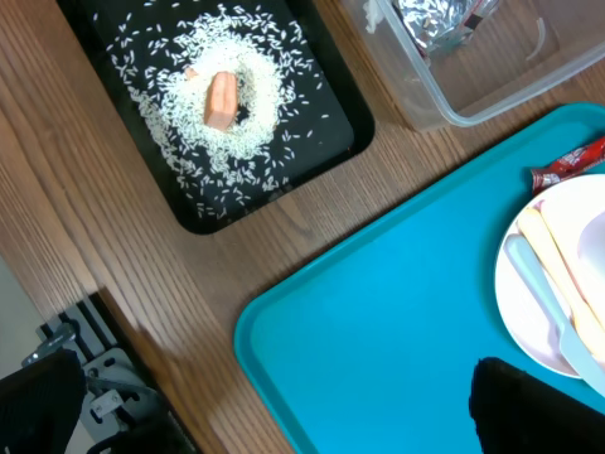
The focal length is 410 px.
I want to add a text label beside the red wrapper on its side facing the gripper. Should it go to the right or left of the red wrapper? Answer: Left
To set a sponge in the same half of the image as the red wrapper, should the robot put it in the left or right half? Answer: Right
